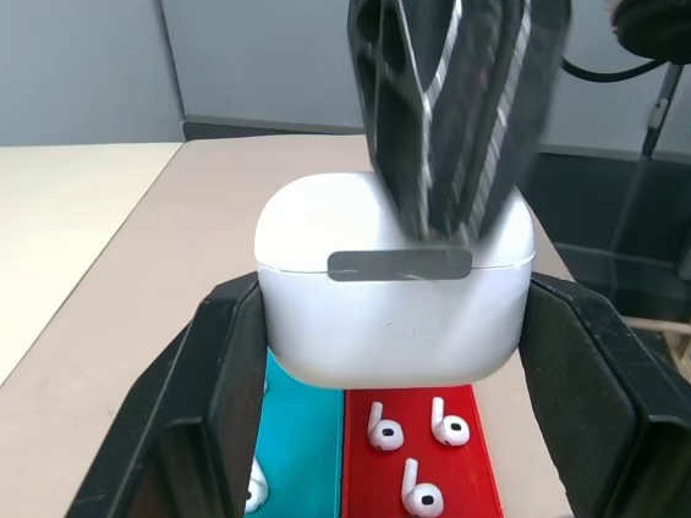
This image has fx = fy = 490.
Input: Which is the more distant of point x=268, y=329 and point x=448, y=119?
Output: point x=268, y=329
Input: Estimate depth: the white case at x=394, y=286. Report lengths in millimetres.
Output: 83 millimeters
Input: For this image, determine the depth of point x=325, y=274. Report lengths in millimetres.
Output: 84 millimeters
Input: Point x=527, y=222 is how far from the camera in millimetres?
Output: 81 millimeters
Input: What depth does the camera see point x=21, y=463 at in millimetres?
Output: 259 millimeters
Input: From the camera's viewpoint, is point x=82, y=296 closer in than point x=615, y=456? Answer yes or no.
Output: no
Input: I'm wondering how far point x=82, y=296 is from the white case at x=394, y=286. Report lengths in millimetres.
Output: 371 millimeters
